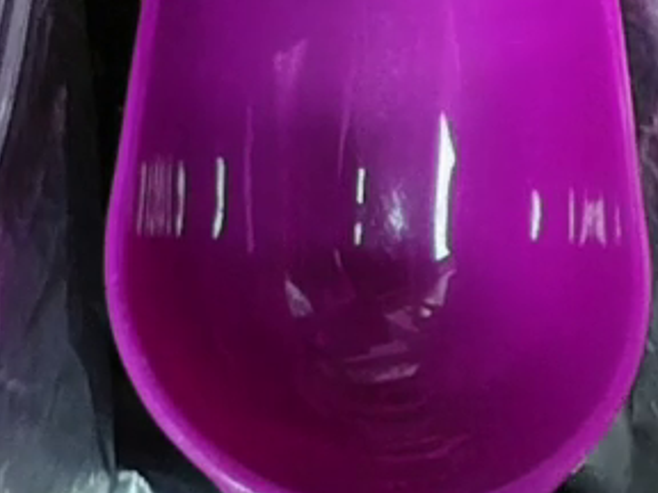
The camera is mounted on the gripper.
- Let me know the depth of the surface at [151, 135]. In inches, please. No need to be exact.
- 4 in
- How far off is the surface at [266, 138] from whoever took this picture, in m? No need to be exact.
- 0.11 m
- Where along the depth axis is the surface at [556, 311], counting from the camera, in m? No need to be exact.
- 0.09 m
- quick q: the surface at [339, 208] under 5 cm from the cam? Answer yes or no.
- No
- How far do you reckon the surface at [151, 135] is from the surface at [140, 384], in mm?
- 32 mm
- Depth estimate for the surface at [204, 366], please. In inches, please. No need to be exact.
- 3 in
